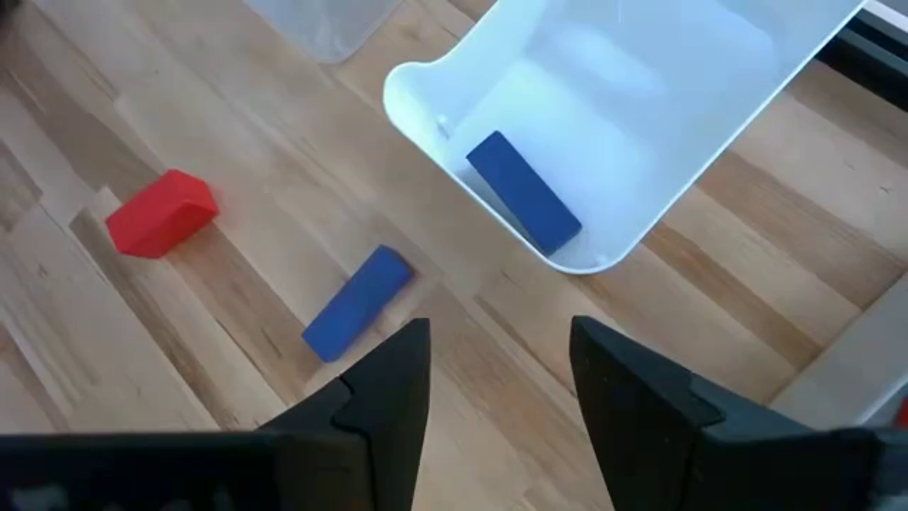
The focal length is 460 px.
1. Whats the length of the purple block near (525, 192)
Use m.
Roughly 0.075m
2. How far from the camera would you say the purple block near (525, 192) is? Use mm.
Roughly 261mm
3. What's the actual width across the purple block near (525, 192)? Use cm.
Roughly 2.5cm
